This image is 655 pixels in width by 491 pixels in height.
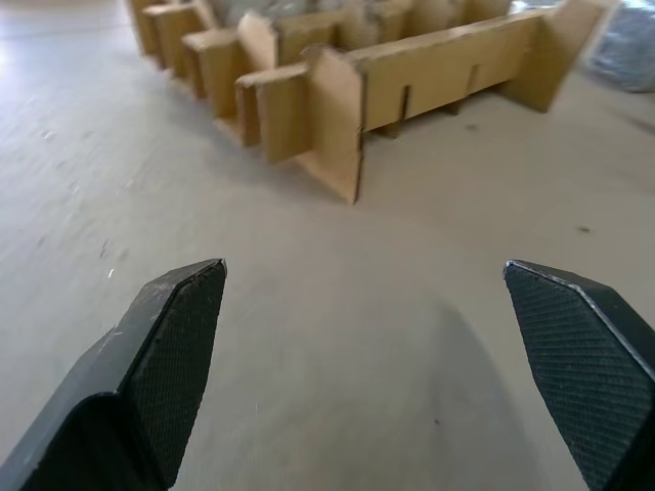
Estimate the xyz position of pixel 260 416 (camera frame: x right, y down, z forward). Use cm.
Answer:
(-1.5, 3.7, 8.7)

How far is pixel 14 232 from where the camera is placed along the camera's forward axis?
12.2 centimetres

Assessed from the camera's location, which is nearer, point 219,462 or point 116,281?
point 219,462

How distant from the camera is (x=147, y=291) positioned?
3.06 inches

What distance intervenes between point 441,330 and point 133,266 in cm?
8.9

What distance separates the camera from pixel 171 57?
0.184 metres

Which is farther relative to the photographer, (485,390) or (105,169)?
(105,169)

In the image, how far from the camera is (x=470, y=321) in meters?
0.110

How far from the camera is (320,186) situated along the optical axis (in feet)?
0.493

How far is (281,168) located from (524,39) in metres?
0.150

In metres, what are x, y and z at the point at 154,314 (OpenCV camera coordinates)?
(-0.030, 0.012, 0.069)

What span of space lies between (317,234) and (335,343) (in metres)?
0.041

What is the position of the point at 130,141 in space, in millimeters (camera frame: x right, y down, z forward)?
(-80, -43, 162)

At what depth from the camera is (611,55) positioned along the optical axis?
0.831ft

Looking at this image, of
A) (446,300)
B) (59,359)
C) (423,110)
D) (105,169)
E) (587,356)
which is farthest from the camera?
(423,110)

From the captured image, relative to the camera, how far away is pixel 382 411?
0.092 meters

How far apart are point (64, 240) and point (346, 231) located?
0.285 feet

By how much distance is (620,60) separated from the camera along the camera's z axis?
0.249m

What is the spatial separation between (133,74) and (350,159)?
5.36 inches

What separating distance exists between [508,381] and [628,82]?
247 millimetres

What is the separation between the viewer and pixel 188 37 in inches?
6.23

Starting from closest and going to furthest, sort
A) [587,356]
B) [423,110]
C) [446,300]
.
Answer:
[587,356] → [446,300] → [423,110]

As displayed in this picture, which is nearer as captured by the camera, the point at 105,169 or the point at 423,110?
the point at 105,169
